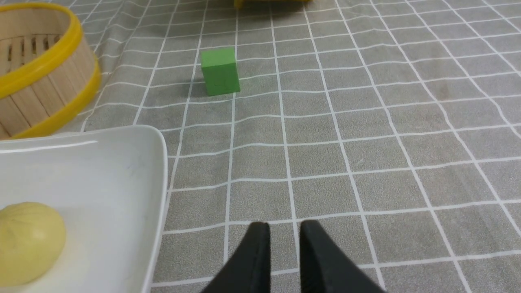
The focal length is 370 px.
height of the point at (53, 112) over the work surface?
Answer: 15 millimetres
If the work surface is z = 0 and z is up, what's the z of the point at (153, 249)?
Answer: 20 millimetres
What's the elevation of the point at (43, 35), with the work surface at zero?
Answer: 29 millimetres
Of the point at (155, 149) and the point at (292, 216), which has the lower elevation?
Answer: The point at (292, 216)
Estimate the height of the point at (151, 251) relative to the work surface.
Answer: 19 millimetres
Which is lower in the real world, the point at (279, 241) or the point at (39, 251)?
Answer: The point at (279, 241)
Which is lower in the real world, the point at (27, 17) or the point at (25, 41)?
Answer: The point at (25, 41)
